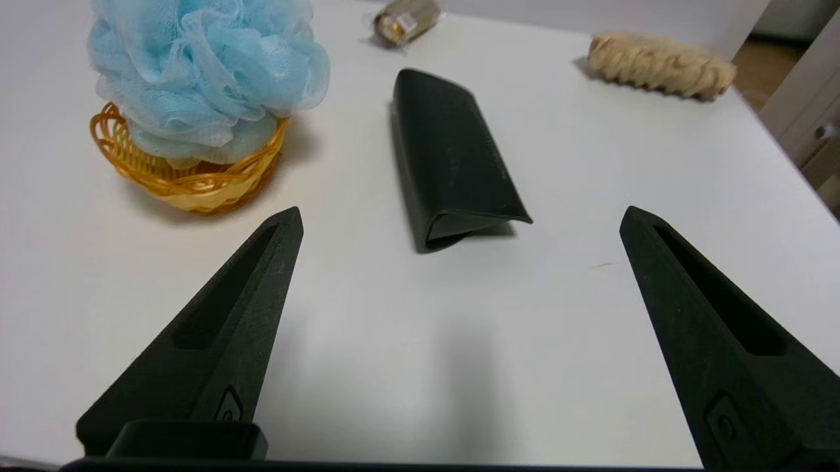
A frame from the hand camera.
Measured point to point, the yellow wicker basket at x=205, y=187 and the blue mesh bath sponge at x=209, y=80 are 5.9 cm apart.
